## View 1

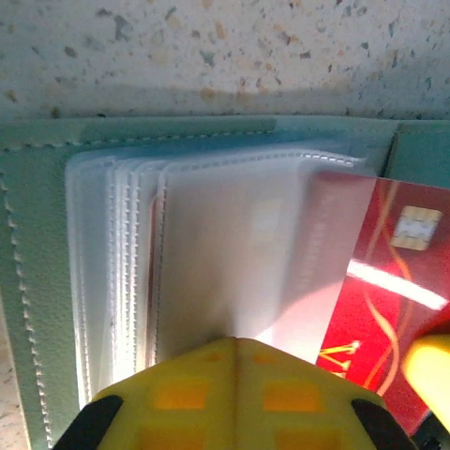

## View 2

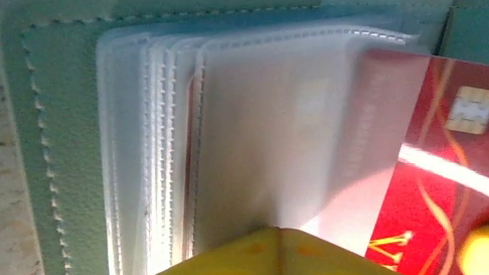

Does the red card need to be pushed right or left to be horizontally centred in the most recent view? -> Left.
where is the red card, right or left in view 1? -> Right.
